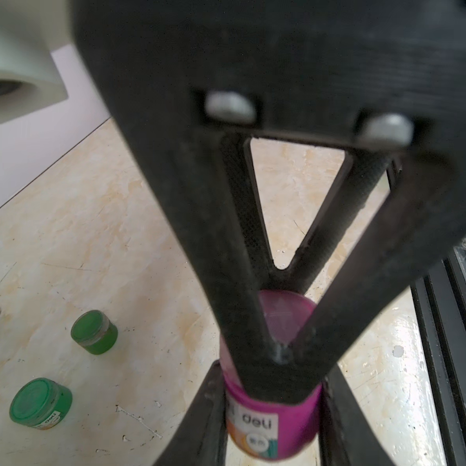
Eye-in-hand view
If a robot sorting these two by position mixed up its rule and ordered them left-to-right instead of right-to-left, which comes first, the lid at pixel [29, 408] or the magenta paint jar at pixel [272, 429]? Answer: the lid
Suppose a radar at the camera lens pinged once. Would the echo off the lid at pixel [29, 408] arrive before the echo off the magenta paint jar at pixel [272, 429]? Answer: no
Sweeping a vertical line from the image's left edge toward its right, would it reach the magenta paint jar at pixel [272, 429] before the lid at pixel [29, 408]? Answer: no
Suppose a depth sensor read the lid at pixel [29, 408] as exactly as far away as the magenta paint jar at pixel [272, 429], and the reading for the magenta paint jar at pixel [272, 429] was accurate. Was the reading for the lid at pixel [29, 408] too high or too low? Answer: too low
